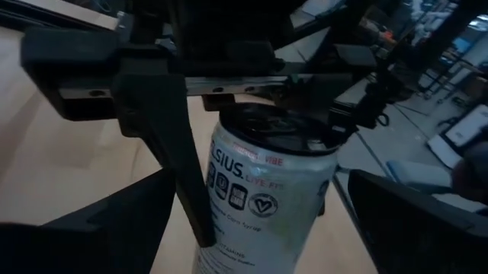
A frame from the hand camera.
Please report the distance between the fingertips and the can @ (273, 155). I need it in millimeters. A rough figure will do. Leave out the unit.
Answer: 21
